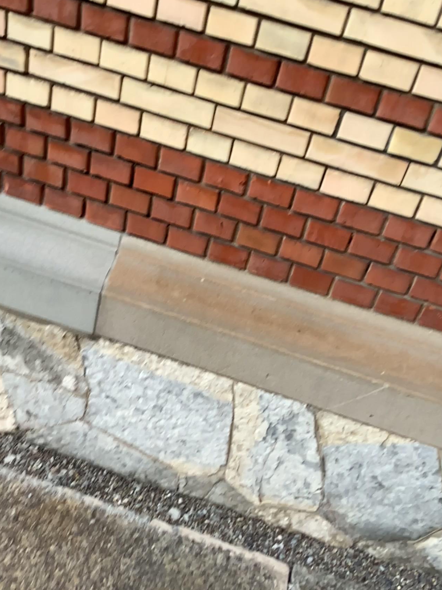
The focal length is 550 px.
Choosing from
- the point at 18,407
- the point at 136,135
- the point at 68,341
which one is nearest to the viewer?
the point at 136,135

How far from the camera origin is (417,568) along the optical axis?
6.00ft

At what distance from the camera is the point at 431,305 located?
4.95ft

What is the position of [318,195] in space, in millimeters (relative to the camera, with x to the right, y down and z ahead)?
(256, -259, 1427)

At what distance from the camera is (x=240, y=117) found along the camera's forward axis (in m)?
1.38

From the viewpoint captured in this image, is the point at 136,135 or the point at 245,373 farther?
the point at 245,373

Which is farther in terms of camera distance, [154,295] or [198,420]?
[198,420]

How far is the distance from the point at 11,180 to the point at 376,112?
1040 millimetres

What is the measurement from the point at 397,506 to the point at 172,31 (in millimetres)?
1531

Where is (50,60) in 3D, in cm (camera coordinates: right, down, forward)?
(-44, -61, 142)

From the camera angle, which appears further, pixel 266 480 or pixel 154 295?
pixel 266 480

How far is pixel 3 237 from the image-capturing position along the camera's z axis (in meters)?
1.64

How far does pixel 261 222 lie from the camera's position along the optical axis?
1496mm

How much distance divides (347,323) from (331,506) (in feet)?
2.15

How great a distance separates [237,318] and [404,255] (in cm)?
49

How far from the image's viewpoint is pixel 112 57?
4.51ft

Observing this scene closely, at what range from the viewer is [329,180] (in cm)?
140

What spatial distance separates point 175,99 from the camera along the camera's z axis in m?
1.39

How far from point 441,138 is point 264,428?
38.3 inches

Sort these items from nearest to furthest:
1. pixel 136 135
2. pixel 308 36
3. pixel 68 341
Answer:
pixel 308 36 → pixel 136 135 → pixel 68 341

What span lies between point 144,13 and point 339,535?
168cm

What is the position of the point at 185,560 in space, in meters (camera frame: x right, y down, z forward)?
(-0.11, 0.82, 1.71)

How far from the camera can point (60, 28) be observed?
137 centimetres
